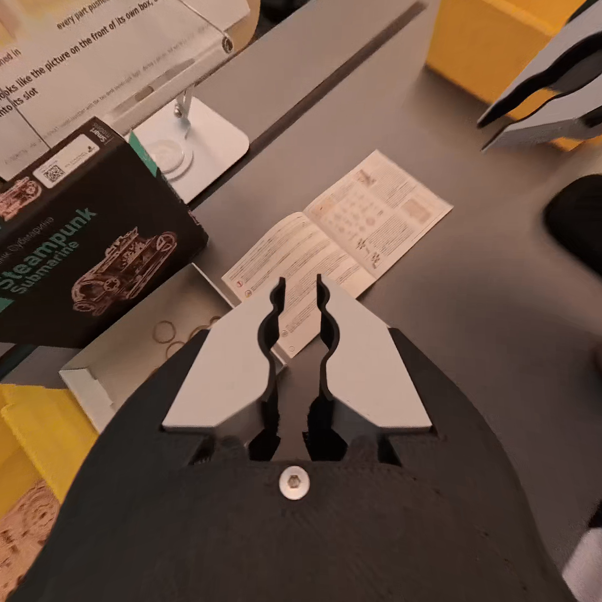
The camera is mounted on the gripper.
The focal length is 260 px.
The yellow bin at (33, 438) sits 209 mm from the camera.
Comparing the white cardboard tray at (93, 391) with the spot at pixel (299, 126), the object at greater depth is the spot at pixel (299, 126).
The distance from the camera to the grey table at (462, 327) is 314 mm.
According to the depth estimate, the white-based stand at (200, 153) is 398 mm from the camera.
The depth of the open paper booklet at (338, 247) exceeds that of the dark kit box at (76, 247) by 129 mm.
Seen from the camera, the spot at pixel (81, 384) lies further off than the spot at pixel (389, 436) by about 230 mm.
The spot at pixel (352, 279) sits 324 mm from the camera.
